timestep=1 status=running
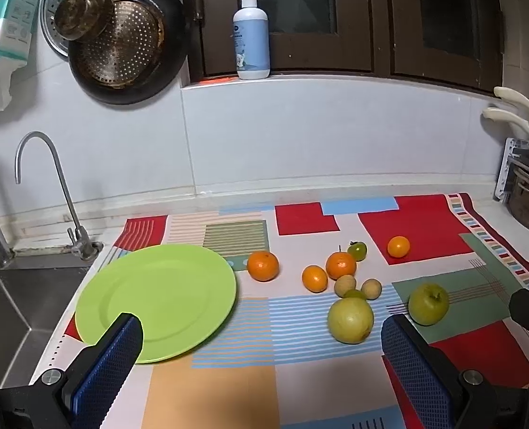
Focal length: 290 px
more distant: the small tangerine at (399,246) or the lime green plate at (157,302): the small tangerine
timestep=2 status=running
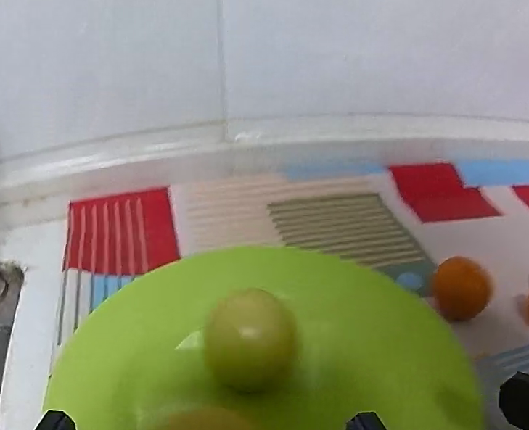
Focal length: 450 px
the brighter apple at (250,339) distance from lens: 19.6cm
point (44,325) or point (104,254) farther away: point (104,254)
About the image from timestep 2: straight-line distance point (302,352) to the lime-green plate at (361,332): 3.7cm
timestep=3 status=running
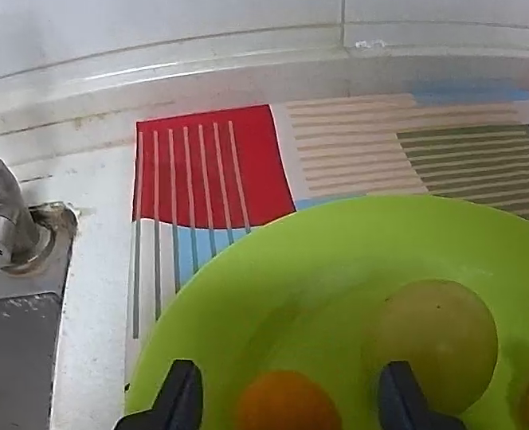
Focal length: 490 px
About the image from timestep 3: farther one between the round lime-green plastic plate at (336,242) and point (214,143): point (214,143)
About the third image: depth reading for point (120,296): 21.9cm
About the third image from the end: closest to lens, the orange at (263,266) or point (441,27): the orange at (263,266)
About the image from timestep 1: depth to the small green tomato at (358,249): 39.8cm
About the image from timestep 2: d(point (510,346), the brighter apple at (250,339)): 17.8cm
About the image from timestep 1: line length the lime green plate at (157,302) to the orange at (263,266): 14.6cm
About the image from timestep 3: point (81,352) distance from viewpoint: 19.8cm
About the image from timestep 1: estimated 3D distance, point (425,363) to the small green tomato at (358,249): 33.9cm
